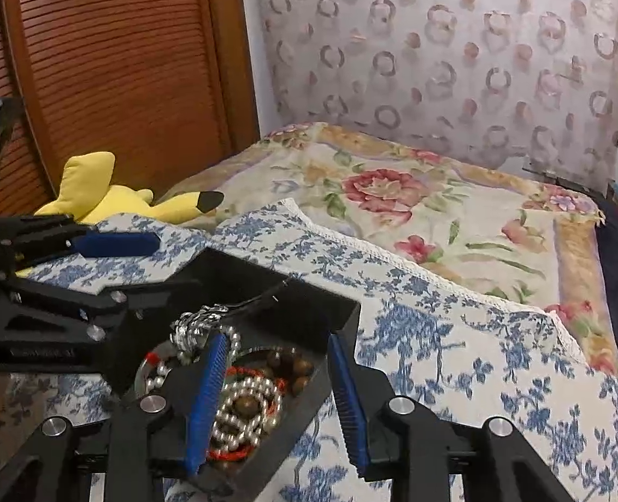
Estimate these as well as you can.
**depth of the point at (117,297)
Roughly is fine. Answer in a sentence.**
The point at (117,297) lies at roughly 13 cm from the camera.

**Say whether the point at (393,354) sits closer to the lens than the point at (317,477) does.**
nope

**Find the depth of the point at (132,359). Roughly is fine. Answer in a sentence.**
From the viewpoint of this photo, the point at (132,359) is 21 cm away.

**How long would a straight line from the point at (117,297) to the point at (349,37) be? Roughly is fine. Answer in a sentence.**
In the real scene, the point at (117,297) and the point at (349,37) are separated by 199 cm, point to point.

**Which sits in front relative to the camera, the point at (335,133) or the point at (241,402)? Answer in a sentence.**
Comparing how far the point at (335,133) and the point at (241,402) are from the camera, the nearer is the point at (241,402).

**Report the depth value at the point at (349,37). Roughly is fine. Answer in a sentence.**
The estimated depth of the point at (349,37) from the camera is 165 cm.

